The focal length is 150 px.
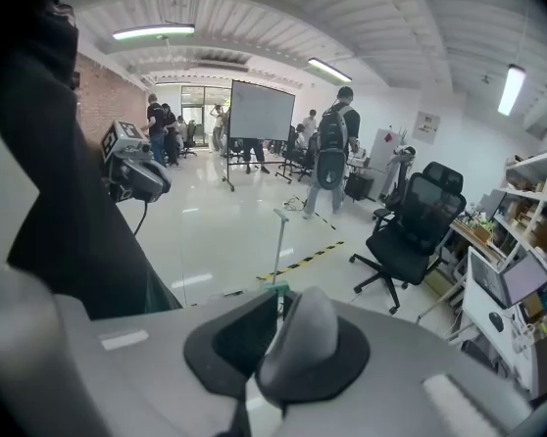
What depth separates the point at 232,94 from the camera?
1.828m

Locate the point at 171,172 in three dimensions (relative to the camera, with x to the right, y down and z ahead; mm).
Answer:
(-2391, -1061, 3017)

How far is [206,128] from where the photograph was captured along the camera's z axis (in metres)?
5.455

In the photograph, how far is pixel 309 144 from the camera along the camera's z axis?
284.3 centimetres

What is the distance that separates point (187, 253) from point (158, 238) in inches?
17.64

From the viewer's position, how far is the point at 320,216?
2.096 meters

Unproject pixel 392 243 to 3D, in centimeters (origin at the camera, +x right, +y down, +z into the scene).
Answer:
(96.1, 20.2, 98.4)

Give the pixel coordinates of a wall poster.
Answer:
[425, 126]

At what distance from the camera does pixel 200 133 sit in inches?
215.33

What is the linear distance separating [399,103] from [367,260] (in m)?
3.535

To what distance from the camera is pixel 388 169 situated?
2.452 metres

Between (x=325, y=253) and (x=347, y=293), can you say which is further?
(x=325, y=253)

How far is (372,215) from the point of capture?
233.3 cm

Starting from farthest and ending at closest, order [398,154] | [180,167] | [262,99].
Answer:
1. [180,167]
2. [262,99]
3. [398,154]

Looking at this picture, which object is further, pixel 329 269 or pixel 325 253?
pixel 325 253

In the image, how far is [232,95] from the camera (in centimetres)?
183.6

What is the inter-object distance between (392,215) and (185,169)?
4.683 metres

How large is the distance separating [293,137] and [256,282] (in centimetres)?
325.7
